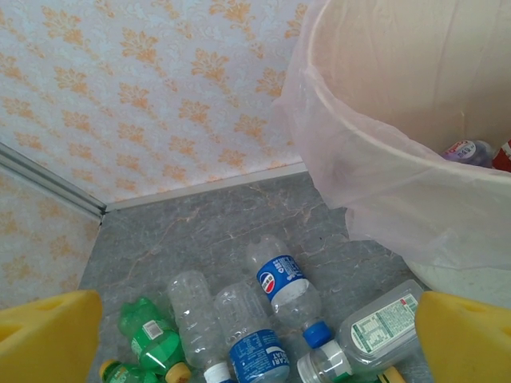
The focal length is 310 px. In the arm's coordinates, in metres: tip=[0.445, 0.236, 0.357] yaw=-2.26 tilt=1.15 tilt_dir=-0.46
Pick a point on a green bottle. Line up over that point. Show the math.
Green bottle: at (156, 347)
Spot straight below the gripper: below the image
Offset right in the image: about -0.305 m
Offset up in the image: about 0.054 m
Image right, in the arm's axes = (cos(yaw), sin(yaw)) = (cos(-2.26), sin(-2.26)) = (-0.636, -0.772)
Image up, in the arm's axes = (-sin(yaw), cos(yaw)) = (0.772, -0.636)
Move = offset right * image right + offset up * image up = -0.305 * (-0.636, -0.772) + 0.054 * (0.772, -0.636) = (0.236, 0.201) m
New position = tip + move = (0.445, 0.236) + (0.236, 0.201) = (0.681, 0.437) m
Distance to move = sqrt(0.236^2 + 0.201^2) = 0.310 m
Lined up to begin with (within 0.02 m)? 0.310 >= 0.02, so no
